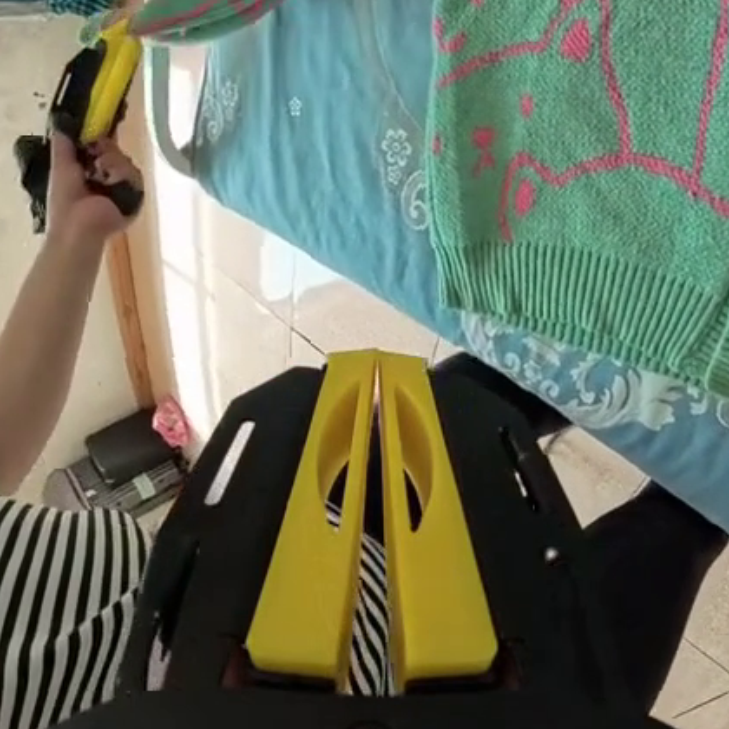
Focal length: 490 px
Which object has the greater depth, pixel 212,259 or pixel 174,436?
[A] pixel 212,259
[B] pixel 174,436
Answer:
B
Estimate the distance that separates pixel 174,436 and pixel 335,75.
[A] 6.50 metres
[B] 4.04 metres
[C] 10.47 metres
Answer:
B
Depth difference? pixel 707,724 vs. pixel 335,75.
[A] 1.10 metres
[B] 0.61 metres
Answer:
B
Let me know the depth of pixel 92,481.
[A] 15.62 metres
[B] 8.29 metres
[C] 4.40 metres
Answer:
C
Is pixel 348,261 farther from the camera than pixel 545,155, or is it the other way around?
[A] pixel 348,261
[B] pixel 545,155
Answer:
A
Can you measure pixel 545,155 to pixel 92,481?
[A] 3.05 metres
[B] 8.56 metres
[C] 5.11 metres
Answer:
C
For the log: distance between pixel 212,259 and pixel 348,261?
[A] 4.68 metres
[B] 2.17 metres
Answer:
B
